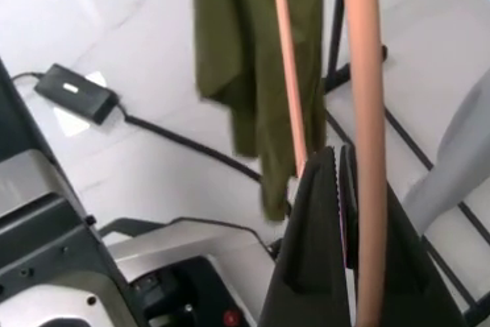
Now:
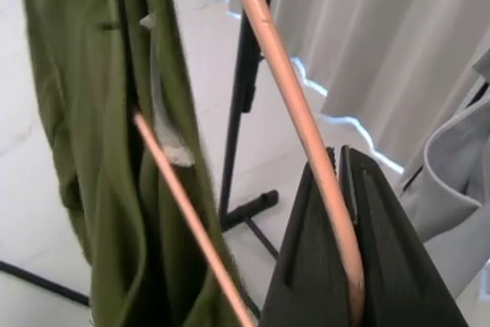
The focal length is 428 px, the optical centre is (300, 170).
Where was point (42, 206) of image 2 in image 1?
[167, 69]
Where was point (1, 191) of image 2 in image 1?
[131, 57]
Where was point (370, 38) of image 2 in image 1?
out of view
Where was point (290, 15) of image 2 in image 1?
out of view
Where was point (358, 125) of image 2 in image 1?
out of view
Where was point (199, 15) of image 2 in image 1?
out of view
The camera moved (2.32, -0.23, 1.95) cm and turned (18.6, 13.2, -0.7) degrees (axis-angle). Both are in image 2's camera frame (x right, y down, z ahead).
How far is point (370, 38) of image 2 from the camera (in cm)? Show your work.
In image 1: out of view, so can't triangulate
Estimated depth: about 138.3 cm
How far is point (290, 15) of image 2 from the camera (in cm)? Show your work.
In image 1: out of view, so can't triangulate
Estimated depth: about 167.1 cm
